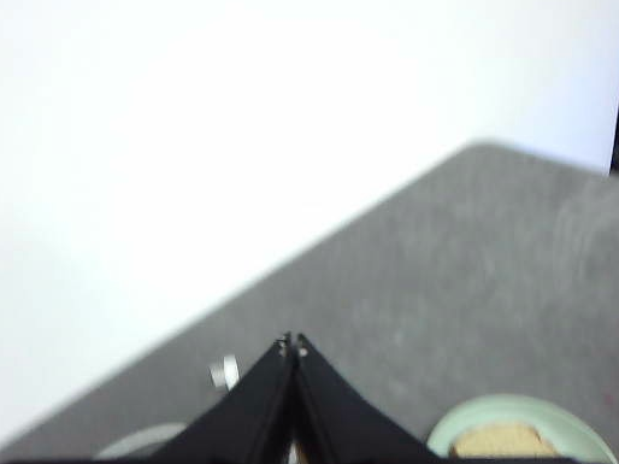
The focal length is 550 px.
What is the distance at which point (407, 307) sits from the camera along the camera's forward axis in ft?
2.74

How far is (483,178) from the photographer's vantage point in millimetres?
1081

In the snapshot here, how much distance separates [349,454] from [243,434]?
17mm

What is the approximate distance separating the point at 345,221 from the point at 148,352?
0.43 m

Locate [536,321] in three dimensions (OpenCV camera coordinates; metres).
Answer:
(0.316, 0.125, 0.775)

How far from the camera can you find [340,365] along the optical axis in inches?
30.22

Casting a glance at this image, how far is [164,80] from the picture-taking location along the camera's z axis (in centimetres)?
71.5

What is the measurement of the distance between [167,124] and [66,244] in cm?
20.8

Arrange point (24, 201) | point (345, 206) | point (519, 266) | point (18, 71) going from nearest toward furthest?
point (18, 71), point (24, 201), point (519, 266), point (345, 206)

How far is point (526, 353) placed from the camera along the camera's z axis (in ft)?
2.41

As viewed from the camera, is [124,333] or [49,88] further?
[124,333]

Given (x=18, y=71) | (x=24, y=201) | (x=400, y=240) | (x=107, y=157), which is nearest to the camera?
(x=18, y=71)

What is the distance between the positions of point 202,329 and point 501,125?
0.83 meters

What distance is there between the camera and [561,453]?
0.61 metres

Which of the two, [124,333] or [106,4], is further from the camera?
[124,333]

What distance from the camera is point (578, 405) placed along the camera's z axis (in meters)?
0.66

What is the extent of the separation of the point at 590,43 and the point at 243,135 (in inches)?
39.66

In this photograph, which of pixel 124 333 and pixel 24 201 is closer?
pixel 24 201

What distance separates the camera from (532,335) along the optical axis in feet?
2.48

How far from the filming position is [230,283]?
924mm

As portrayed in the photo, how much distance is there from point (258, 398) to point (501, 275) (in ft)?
2.71

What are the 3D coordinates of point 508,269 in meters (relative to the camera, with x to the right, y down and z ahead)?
(0.312, 0.059, 0.868)

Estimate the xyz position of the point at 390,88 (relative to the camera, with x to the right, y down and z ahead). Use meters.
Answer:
(0.146, -0.258, 0.996)
